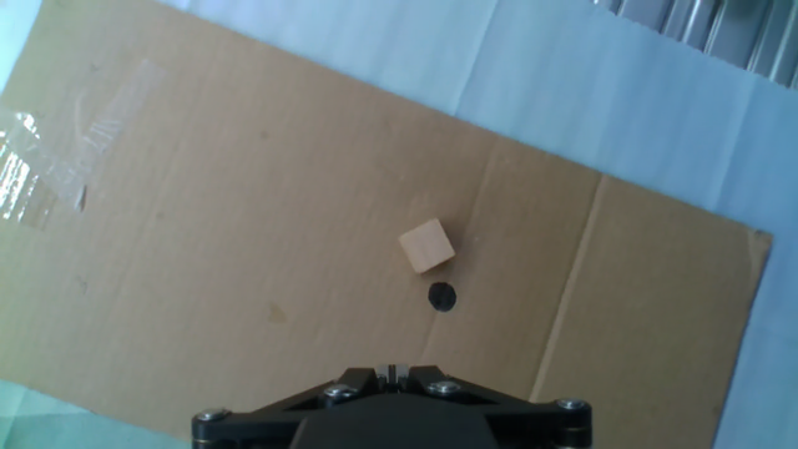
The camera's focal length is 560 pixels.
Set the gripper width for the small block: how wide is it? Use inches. approximately 1.2 in
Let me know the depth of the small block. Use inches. approximately 15.3 in
